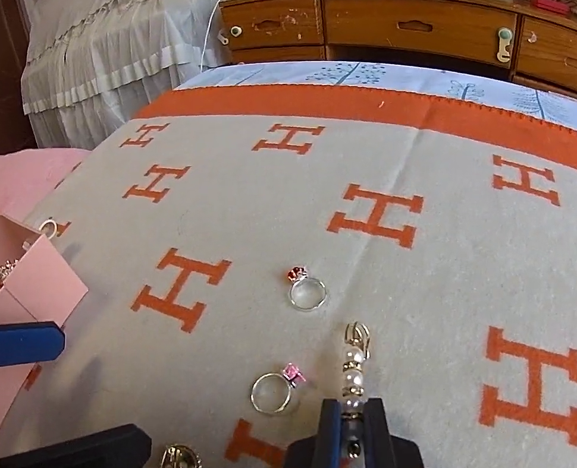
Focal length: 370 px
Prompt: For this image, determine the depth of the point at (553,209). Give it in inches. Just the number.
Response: 7.0

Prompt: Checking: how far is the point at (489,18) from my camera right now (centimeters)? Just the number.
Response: 65.1

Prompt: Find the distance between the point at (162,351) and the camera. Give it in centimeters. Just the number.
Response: 15.5

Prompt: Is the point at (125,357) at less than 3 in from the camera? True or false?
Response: false

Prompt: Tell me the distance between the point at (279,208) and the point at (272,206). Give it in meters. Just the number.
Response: 0.005

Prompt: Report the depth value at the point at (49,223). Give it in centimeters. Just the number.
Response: 27.6

